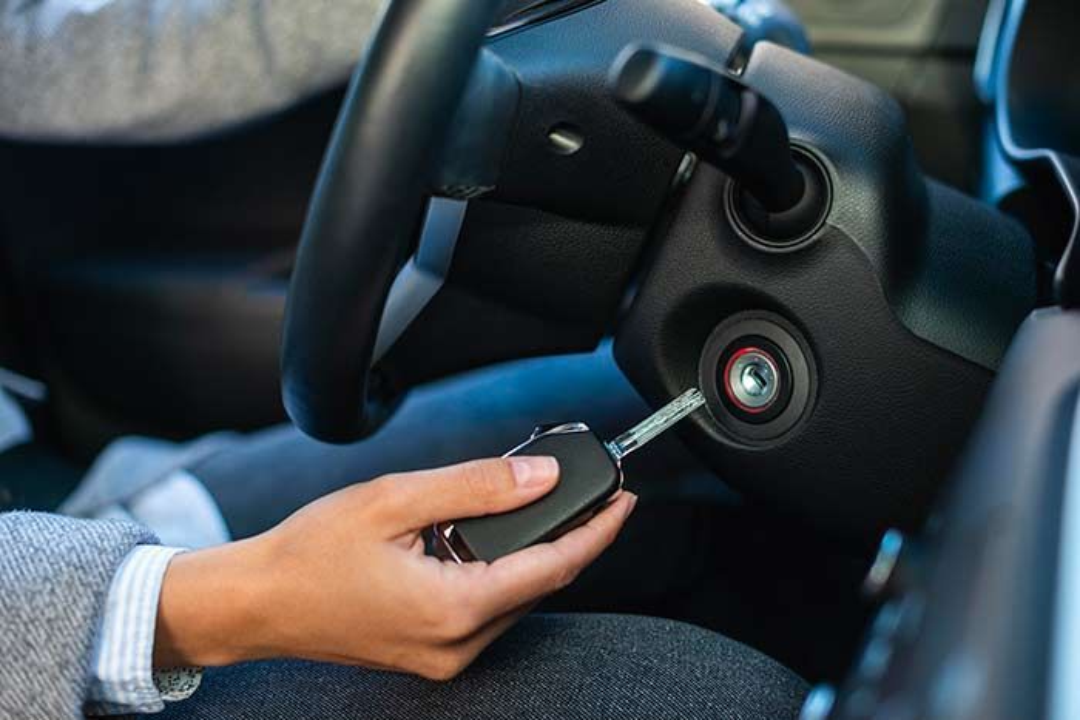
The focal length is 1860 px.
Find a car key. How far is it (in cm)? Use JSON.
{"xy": [570, 492], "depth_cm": 74.5}
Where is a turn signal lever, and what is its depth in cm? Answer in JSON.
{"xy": [725, 136], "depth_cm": 69.2}
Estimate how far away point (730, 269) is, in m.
0.811
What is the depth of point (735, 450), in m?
0.833
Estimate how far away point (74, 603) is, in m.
0.726
